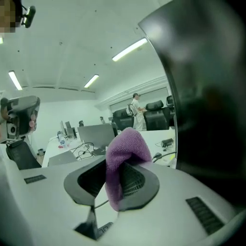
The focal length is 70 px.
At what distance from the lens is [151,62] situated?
2.572m

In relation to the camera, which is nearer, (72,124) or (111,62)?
(111,62)

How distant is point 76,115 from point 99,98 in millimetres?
2104

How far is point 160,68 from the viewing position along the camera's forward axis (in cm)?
247.5

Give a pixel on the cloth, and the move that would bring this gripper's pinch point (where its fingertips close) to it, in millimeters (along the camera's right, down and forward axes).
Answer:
(125, 149), offset (24, -23, -35)

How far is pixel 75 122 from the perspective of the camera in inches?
149.67

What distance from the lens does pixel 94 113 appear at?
16.379 feet

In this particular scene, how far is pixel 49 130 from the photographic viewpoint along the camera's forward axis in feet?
8.498

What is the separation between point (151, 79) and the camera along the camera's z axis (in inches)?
96.85

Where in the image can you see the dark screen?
[209,96]

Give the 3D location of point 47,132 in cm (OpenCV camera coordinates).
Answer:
(-373.9, 51.0, 247.9)

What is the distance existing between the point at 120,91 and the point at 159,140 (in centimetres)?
376.6

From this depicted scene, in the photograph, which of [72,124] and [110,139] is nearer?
[110,139]

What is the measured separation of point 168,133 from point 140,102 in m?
3.259

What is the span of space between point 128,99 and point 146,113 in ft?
9.496

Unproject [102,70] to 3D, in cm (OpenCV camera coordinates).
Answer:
(-97.4, -268.6, 308.7)

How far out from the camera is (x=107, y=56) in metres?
2.277

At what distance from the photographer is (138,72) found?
10.051 feet

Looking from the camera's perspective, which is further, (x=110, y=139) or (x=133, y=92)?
(x=133, y=92)
